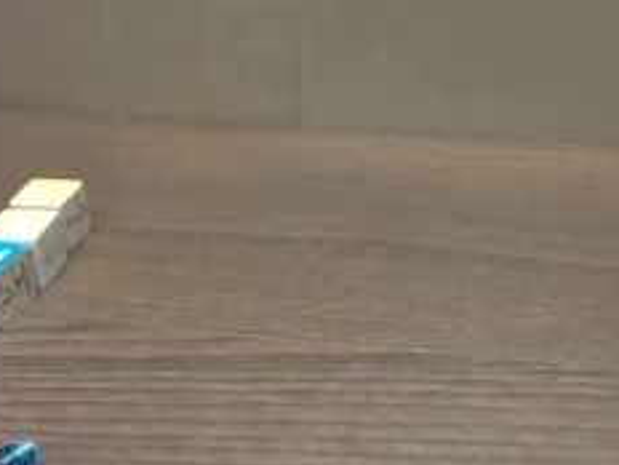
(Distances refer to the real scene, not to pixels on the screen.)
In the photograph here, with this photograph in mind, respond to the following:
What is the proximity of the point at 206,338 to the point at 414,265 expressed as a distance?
11.8 cm

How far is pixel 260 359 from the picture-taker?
1.366 feet

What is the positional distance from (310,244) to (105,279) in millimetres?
110

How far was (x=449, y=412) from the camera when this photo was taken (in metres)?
0.374

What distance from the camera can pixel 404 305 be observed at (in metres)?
0.446

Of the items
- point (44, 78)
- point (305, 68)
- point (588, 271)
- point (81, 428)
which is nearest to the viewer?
point (81, 428)

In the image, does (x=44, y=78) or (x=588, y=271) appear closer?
(x=588, y=271)

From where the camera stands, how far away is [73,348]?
0.434 meters

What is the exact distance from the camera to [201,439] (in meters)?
0.374

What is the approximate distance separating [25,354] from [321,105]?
0.958ft

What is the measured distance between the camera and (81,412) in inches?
15.57

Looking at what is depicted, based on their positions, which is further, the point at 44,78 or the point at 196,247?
the point at 44,78

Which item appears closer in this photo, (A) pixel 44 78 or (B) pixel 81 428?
(B) pixel 81 428

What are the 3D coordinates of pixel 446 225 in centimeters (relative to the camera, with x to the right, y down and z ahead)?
(8.3, -0.4, 51.2)

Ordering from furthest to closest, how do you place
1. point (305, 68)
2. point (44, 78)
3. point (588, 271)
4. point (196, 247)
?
point (44, 78)
point (305, 68)
point (196, 247)
point (588, 271)

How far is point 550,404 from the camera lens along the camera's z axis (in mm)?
373

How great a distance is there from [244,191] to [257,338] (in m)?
0.160

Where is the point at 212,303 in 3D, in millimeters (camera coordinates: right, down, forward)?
(-47, 35, 459)

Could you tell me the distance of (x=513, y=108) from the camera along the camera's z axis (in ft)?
1.985

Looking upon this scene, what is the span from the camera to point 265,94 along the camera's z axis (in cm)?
65.2

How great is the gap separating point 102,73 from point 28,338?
0.946ft

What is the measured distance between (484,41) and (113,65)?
278 millimetres

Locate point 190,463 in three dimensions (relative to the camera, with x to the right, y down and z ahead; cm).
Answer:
(-4.4, 9.1, 36.2)
